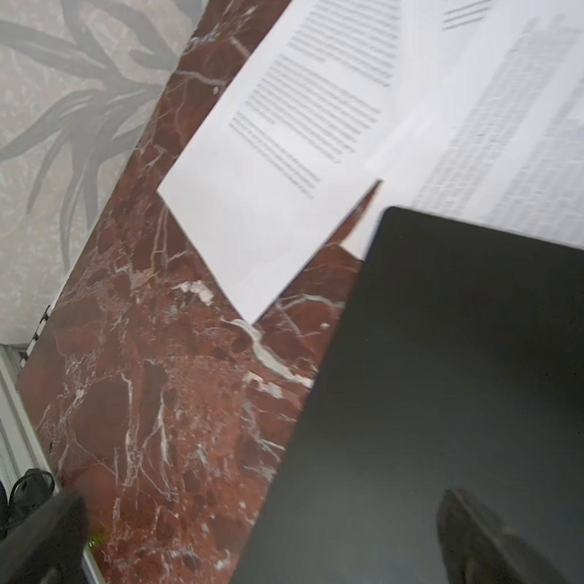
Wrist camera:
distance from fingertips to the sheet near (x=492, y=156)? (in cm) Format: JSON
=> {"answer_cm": 23.8}
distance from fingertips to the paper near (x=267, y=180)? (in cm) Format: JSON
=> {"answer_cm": 28.2}
